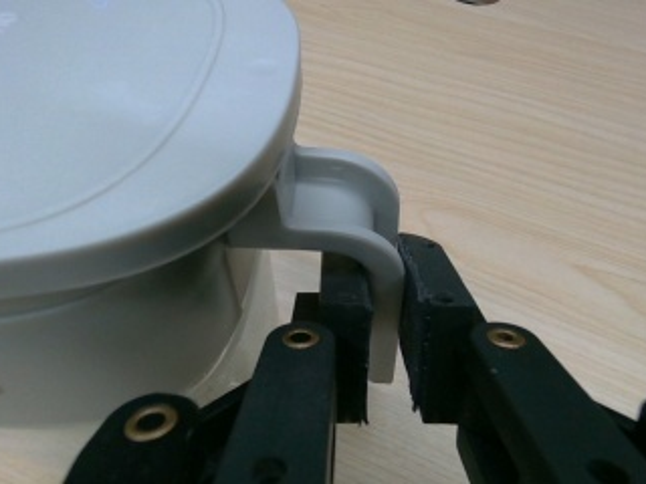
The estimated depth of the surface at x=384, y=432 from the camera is 15 centimetres.
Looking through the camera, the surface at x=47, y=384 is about 7 centimetres away.
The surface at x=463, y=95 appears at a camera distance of 26 centimetres.
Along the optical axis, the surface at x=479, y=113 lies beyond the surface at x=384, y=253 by 17 centimetres.
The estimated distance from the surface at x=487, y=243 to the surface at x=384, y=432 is 10 centimetres.
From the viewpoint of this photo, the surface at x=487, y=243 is 19 centimetres away.
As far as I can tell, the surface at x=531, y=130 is 24 centimetres from the camera.
